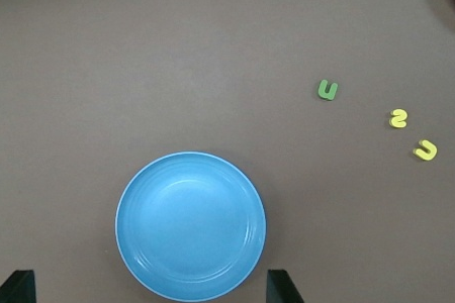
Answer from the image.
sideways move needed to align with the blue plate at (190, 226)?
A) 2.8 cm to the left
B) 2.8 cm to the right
B
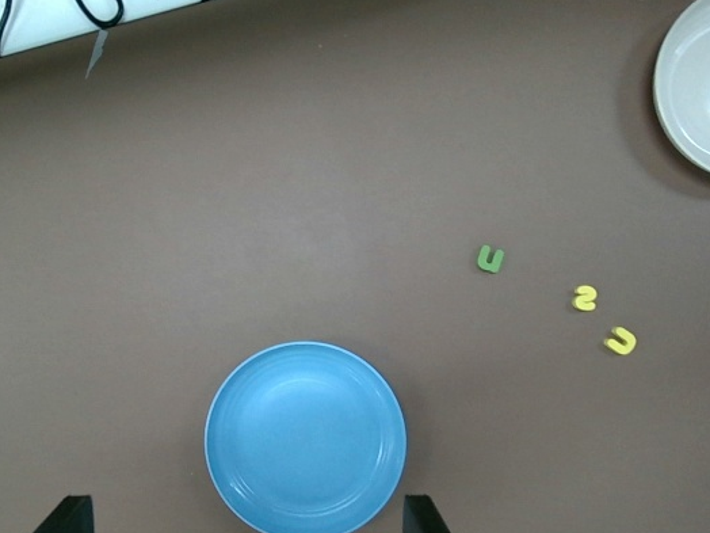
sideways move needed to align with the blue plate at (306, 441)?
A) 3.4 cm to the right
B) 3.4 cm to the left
A
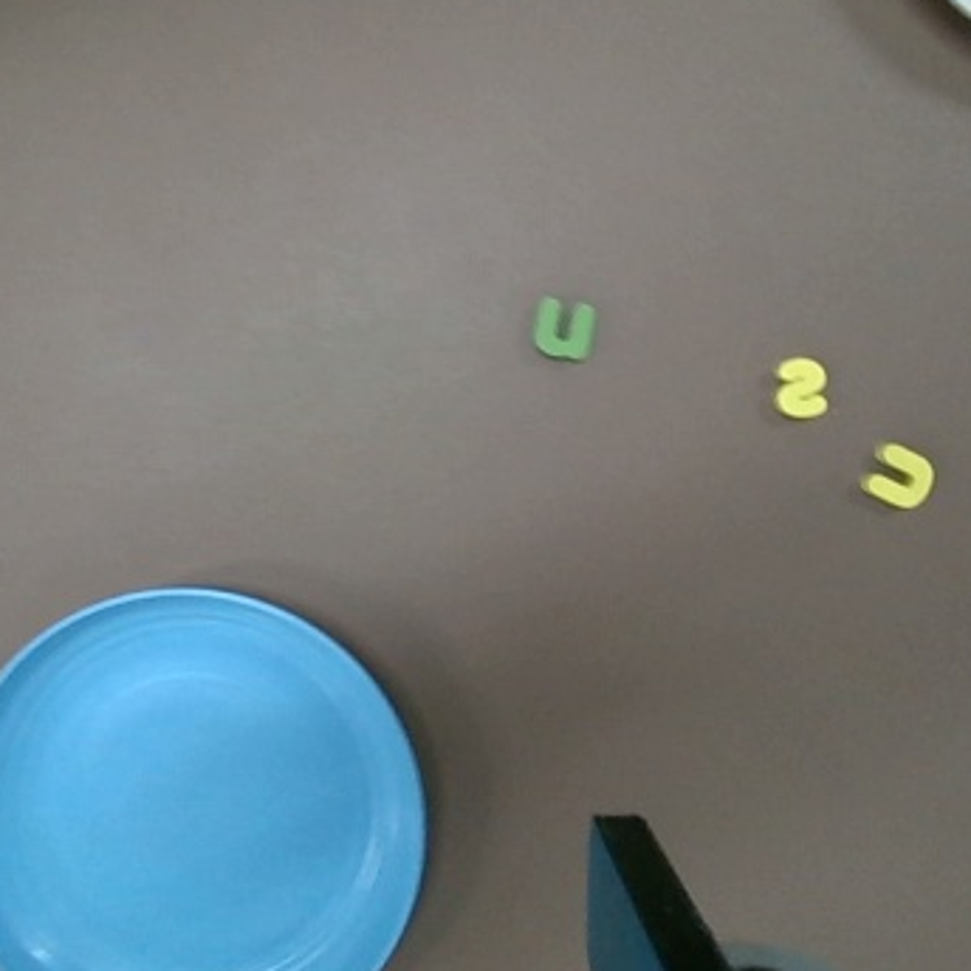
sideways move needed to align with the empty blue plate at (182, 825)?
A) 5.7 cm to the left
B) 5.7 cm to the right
A
